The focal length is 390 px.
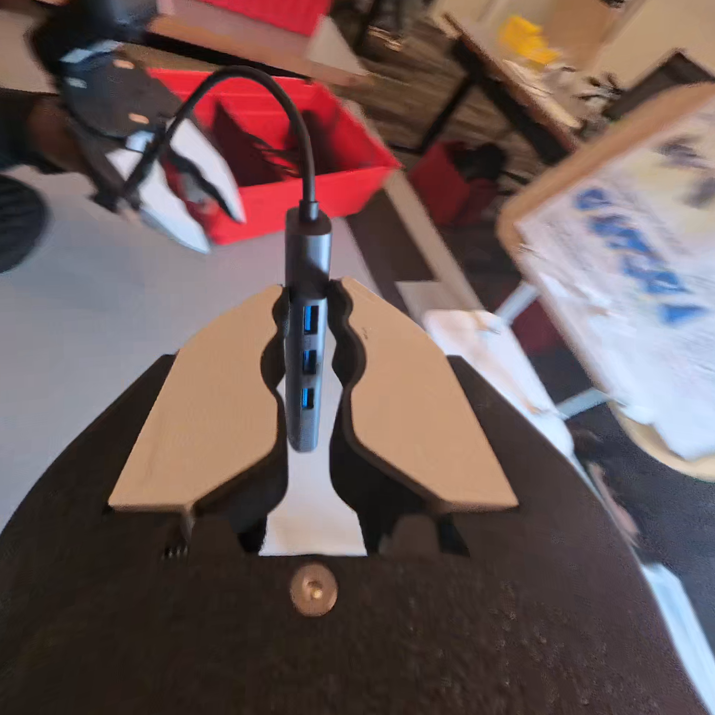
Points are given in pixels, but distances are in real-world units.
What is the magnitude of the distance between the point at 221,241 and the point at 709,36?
4979mm

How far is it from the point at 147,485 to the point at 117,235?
437 millimetres

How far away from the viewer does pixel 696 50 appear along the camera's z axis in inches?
135.89

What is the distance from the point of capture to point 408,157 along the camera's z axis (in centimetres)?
246.4

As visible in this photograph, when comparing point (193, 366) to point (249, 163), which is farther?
point (249, 163)

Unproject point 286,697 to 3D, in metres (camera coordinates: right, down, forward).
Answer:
(-0.008, 0.035, 0.045)

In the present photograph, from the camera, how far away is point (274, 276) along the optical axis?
0.482 meters

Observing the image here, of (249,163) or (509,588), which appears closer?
(509,588)

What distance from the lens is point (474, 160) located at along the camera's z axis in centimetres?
211.5

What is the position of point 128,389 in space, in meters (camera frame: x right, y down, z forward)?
(-0.050, 0.007, 0.081)

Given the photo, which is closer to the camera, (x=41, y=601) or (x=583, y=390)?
(x=41, y=601)

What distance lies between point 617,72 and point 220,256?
5098mm

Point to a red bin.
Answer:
(301, 191)

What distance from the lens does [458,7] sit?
4.504m

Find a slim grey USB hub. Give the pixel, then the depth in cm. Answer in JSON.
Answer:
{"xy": [308, 251], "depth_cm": 12.0}

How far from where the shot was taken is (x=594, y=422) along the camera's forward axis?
192.1 centimetres

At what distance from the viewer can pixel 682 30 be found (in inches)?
137.39

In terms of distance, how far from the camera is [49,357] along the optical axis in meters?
0.315

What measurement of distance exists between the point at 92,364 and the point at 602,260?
1.690 ft
